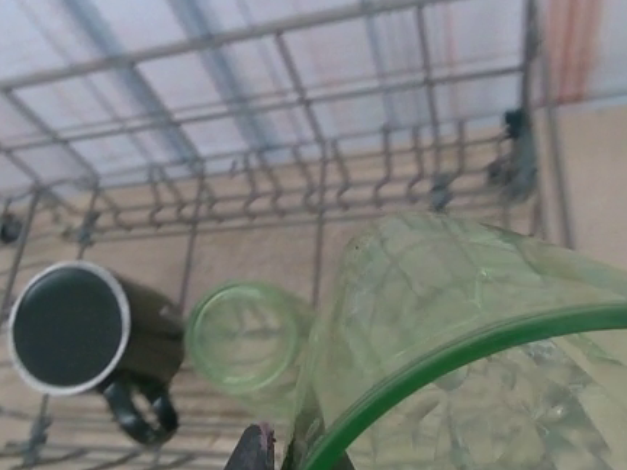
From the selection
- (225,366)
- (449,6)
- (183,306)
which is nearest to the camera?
(225,366)

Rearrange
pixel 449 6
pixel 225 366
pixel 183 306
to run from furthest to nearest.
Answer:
pixel 183 306 > pixel 449 6 > pixel 225 366

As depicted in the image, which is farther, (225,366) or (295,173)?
(295,173)

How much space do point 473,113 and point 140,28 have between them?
0.281m

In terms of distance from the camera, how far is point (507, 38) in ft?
1.461

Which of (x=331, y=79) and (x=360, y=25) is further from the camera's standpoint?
(x=331, y=79)

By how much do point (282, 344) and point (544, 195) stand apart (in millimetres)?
252

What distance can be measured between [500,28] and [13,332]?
39.9cm

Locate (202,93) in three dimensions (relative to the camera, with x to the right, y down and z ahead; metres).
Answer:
(-0.098, -0.124, 0.502)

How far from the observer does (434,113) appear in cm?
49.6

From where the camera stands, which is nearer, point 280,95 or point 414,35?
point 414,35

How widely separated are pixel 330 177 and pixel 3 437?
1.179ft

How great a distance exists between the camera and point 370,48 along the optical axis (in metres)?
0.459

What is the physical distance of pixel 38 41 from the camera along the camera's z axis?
0.458 meters

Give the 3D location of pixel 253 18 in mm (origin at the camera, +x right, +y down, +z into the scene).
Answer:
(-46, -162, 434)

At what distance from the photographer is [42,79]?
47.8cm

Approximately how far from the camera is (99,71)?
470mm

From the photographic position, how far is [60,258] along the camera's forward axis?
54.2 cm

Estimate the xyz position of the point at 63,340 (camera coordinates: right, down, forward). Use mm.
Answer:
(-150, 63, 330)

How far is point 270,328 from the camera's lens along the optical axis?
31.0cm

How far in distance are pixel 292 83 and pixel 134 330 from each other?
259 mm

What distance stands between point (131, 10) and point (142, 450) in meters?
0.336

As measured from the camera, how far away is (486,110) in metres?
0.496
